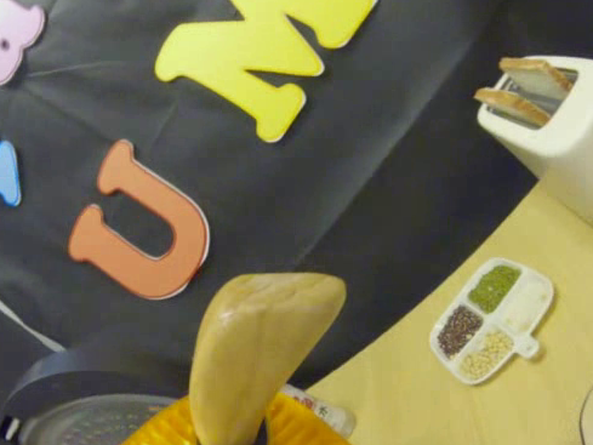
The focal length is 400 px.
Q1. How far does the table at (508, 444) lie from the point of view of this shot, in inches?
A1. 11.7

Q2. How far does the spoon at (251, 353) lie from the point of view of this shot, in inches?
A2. 3.4

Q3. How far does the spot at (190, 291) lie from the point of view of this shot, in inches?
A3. 28.8

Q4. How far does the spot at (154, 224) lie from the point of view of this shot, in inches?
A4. 28.1

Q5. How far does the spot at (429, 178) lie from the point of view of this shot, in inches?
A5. 25.0

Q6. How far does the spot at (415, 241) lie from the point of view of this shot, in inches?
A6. 26.4

